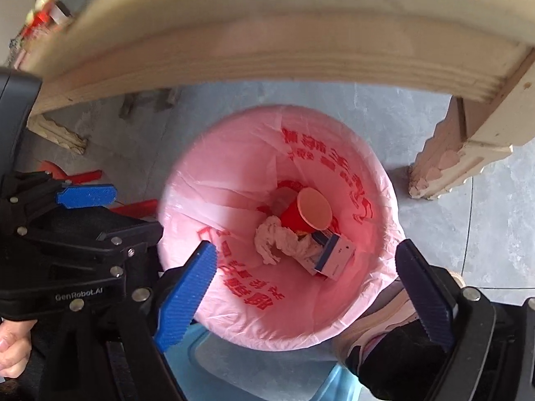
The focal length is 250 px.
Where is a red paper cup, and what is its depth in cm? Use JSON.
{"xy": [306, 209], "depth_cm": 42.1}
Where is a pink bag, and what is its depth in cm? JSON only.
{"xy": [193, 226], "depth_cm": 30.3}
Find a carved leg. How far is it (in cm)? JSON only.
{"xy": [452, 160], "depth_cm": 26.1}
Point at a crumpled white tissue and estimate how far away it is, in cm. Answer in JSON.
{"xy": [274, 234], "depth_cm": 44.5}
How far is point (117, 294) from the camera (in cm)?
8.7
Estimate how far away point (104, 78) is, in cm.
18.7
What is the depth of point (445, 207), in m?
0.455
